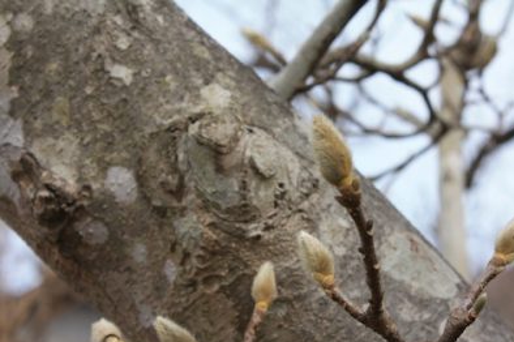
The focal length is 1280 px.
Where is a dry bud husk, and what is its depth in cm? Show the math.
Location: (332, 153)
Edge pixels: (317, 115), (345, 187)
Size in the image = sqrt((345 - 317)^2 + (187 - 115)^2) = 77 px
True size: about 2.4 cm
Distance from the camera = focal length * true size / size in the image = 1280 * 2.4 / 77 = 39.9 cm
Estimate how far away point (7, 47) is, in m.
0.494
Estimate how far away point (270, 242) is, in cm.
47.7
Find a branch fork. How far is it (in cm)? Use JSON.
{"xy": [326, 281], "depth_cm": 41.8}
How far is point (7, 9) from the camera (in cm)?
49.7
